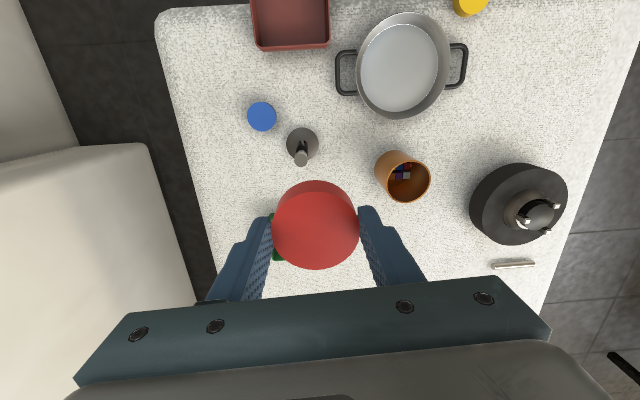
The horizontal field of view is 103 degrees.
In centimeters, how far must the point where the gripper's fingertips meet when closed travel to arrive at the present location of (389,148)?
44.3

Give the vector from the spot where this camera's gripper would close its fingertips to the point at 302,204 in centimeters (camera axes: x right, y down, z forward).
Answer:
(-0.7, -1.3, -1.3)

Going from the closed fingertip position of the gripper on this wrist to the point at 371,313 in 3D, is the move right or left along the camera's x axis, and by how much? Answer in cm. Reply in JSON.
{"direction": "right", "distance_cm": 1.7}

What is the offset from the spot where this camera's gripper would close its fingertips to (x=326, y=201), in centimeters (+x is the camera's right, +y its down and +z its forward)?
(0.7, -1.5, -1.3)

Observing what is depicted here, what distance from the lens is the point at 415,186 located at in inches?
21.09

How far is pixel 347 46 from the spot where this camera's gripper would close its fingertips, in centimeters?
44.3

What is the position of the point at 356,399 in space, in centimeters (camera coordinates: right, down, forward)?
(0.7, 3.7, 4.7)

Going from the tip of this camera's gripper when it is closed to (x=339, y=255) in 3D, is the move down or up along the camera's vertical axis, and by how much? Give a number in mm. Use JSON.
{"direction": "down", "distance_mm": 20}

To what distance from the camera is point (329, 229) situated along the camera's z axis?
15.7cm

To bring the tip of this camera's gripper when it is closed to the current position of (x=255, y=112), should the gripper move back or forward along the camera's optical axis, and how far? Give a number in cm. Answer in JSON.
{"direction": "forward", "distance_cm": 33.2}

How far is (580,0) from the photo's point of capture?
470 mm

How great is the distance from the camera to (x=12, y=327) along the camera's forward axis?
2.051 feet

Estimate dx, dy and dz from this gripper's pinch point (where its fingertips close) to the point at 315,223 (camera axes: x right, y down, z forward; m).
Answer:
(0.000, -0.001, -0.008)

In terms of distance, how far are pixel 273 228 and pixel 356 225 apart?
0.168 feet

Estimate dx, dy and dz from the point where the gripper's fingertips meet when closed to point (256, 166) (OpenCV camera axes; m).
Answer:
(-0.137, -0.090, 0.396)

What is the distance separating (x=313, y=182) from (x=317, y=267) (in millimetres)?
56

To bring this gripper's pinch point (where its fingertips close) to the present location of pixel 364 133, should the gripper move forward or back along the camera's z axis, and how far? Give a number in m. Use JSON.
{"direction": "forward", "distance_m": 0.379}

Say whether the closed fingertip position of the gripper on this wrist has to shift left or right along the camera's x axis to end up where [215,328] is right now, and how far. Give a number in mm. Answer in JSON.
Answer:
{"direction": "left", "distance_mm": 24}

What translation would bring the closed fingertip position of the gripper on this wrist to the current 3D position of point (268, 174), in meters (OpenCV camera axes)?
(-0.112, -0.073, 0.404)
